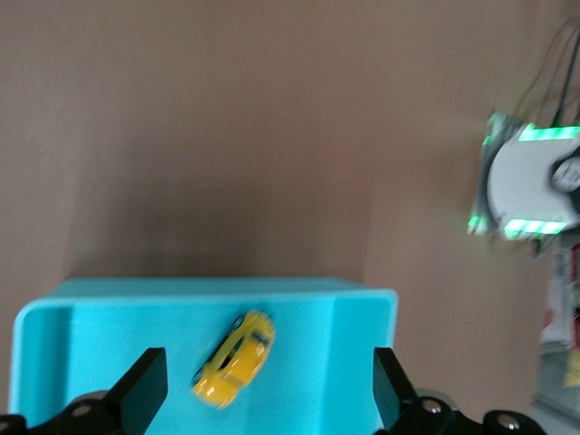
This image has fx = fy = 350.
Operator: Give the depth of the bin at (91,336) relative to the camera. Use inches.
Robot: 12.9 inches
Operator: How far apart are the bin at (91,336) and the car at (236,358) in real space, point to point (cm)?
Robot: 13.7 centimetres
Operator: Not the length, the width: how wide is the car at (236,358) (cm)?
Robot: 4.7 centimetres
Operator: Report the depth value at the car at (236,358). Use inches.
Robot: 13.6 inches
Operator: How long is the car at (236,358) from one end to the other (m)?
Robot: 0.103 metres
